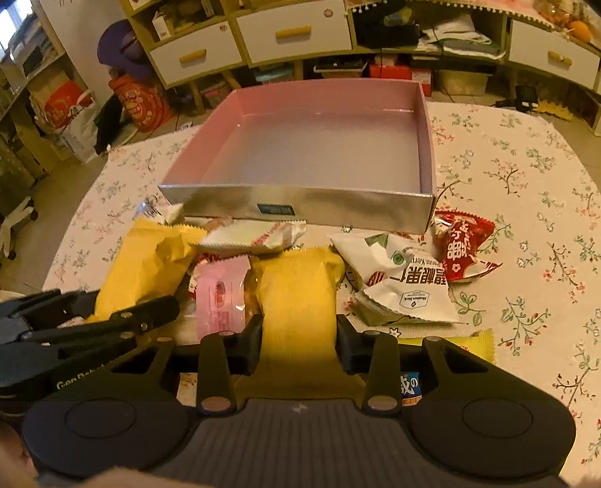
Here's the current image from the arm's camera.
Q: Work out how far point x=205, y=312 is from the red pack located at x=464, y=244. (in millimeters) Number only.
A: 175
Q: Range to point x=396, y=140 in millimeters? Number only.
A: 286
Q: What distance separates the white nut pack located at x=407, y=290 from the camera in millimeters? Number only.
A: 155
Q: distance from camera to point x=146, y=147 in millimeters? Number only.
A: 415
